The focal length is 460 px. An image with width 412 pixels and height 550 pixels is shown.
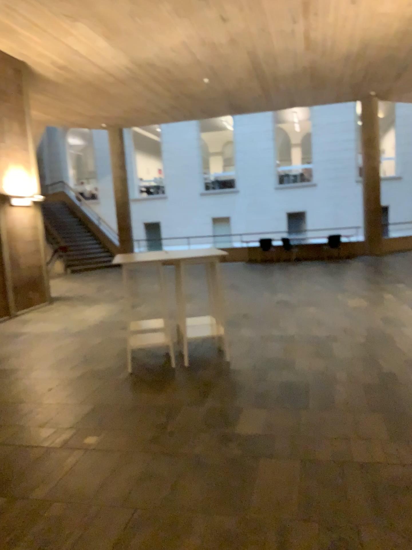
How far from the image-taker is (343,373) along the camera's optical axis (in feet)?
14.2

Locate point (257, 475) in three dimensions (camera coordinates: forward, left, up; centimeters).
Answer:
(277, -30, -121)

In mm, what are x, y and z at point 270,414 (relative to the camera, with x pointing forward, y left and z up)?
(3572, -491, -1090)

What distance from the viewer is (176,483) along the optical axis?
2.74 m

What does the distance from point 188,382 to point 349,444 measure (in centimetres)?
173

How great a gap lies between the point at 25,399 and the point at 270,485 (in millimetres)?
2568

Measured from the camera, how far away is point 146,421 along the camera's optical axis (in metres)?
3.62

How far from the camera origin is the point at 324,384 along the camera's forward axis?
13.5 ft

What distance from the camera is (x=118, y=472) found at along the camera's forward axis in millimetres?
2914

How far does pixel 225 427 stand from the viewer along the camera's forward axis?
134 inches

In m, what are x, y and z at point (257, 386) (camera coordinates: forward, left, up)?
(4.16, -0.46, -1.02)

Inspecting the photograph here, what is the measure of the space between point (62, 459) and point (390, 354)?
3.31 meters

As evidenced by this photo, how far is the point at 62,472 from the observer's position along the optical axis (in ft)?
9.73

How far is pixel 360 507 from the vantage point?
2426 millimetres

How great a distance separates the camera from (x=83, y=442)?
3338 mm
